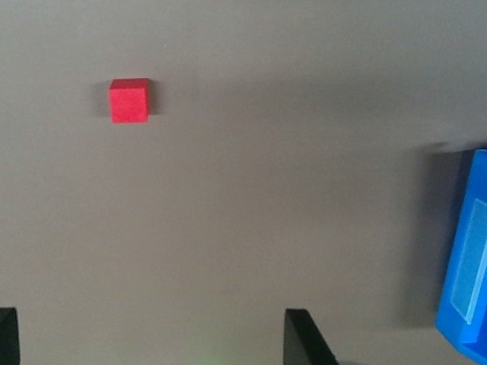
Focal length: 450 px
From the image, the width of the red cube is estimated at 0.04 metres.
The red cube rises 0.03 metres from the tabletop.
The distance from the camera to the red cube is 0.43 metres.
